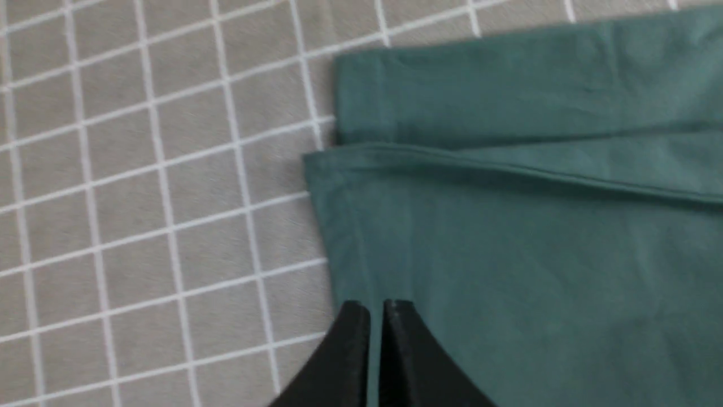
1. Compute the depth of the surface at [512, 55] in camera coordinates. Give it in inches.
~9.8 inches
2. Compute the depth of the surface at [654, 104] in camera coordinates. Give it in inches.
~9.5 inches
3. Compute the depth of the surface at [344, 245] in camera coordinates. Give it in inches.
~10.5 inches
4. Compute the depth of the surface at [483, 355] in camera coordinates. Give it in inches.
~9.9 inches
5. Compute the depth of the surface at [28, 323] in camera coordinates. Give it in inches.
~11.9 inches
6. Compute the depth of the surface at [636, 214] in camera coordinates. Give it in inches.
~9.5 inches
